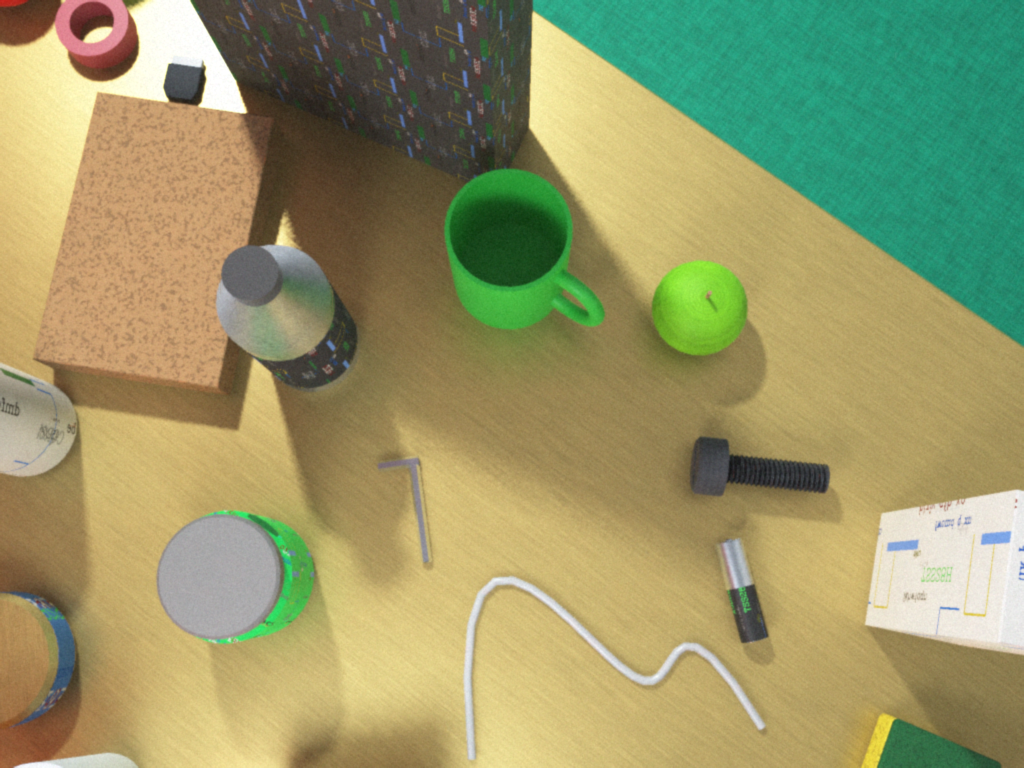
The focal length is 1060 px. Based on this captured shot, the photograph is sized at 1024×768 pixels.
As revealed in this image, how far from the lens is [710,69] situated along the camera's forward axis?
141.7cm

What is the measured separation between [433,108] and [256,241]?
0.167 m

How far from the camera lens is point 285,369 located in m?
0.646

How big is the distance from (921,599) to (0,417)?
541 mm

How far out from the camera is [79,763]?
1.999 feet

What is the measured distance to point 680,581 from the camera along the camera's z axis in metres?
0.701

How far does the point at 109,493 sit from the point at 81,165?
0.734ft

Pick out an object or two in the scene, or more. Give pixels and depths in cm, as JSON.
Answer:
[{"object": "mug", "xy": [514, 250], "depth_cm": 73.8}]

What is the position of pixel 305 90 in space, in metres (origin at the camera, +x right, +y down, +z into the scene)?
(-0.140, -0.199, 0.720)

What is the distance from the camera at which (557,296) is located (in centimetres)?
70.7

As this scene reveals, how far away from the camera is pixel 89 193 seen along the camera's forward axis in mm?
717

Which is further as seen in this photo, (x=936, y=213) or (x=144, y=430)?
(x=936, y=213)

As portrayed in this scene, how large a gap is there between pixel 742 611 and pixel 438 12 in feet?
1.341

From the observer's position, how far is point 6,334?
733 mm

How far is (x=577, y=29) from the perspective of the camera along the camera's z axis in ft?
4.685

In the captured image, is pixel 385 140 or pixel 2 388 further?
pixel 385 140

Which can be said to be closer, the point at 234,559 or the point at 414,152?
the point at 234,559

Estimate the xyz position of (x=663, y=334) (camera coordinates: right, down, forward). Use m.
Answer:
(0.100, -0.033, 0.697)
